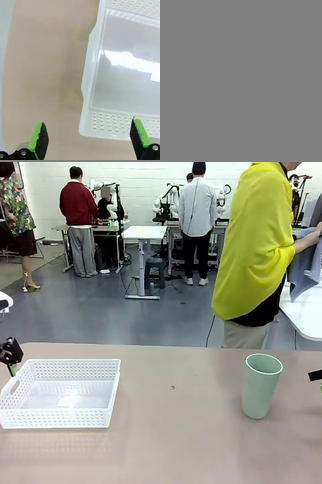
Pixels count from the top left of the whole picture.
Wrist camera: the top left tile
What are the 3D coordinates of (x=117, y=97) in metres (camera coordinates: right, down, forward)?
(0.069, 0.033, 0.279)

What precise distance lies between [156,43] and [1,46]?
0.720 metres

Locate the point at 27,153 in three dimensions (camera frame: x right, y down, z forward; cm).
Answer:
(-3.7, 5.1, 9.3)

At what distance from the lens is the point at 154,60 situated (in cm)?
26.0

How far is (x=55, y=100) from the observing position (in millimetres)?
288

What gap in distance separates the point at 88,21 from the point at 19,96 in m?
0.196

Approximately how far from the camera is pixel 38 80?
0.926ft

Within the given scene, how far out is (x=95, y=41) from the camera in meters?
0.193

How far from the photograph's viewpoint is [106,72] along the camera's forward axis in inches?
10.66

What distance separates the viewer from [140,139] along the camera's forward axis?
0.108 m

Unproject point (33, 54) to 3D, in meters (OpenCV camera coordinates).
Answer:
(-0.087, -0.048, 0.272)

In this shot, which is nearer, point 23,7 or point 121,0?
point 121,0

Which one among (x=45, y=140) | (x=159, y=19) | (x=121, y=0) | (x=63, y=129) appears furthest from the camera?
(x=63, y=129)

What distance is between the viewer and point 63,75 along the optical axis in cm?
27.7

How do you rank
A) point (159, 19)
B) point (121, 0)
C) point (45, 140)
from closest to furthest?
point (45, 140) → point (121, 0) → point (159, 19)

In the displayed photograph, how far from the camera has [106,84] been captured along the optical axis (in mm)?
275

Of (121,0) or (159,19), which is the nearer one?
(121,0)

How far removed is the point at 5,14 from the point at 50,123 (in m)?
0.656

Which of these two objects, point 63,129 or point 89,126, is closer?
point 89,126

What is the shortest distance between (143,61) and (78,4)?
156 millimetres

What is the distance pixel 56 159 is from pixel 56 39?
26.3cm

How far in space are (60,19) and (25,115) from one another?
20.2 cm

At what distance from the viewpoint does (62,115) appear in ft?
0.964
